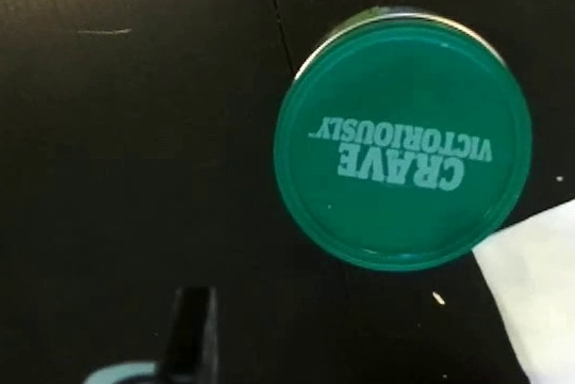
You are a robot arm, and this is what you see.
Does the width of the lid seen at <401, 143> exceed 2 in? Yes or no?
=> Yes.
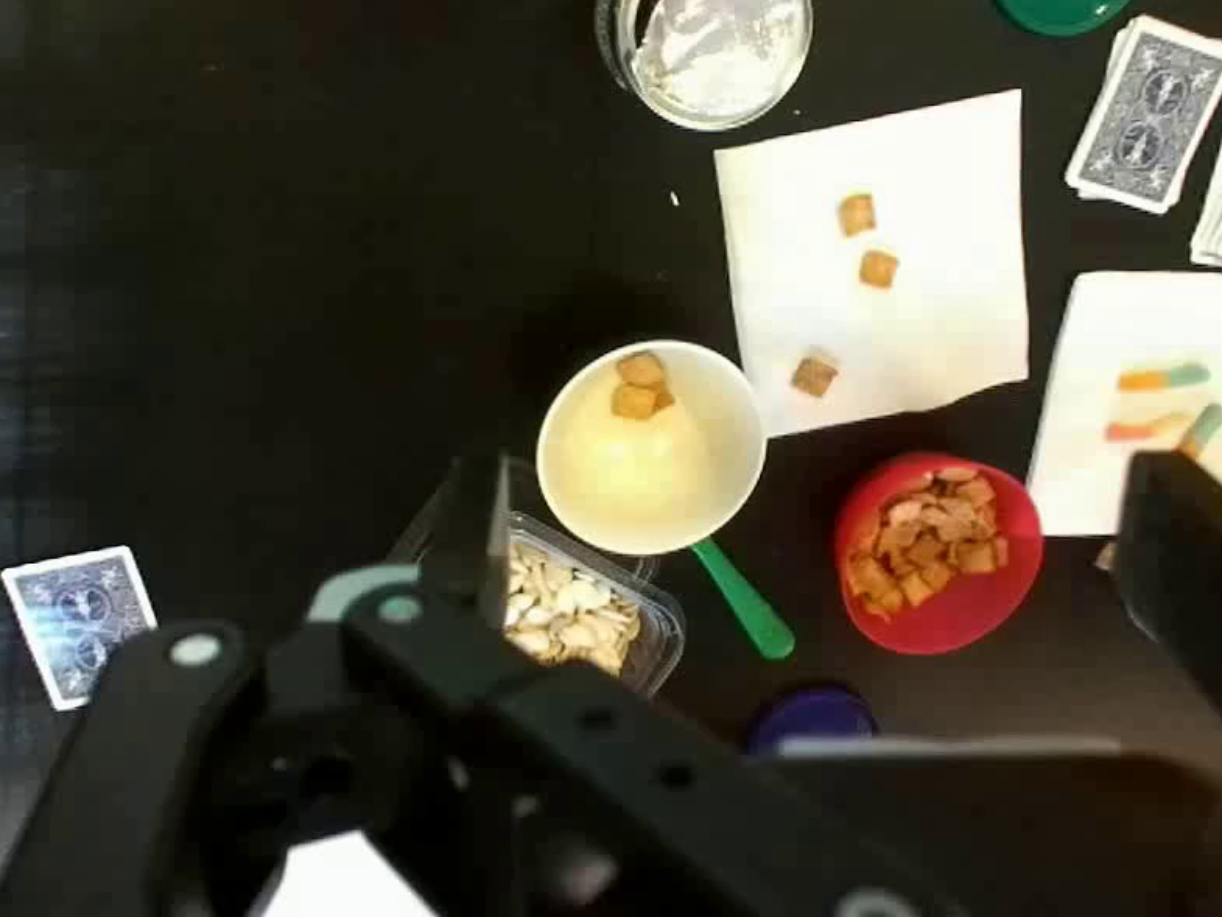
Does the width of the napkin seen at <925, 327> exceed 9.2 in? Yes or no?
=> No.
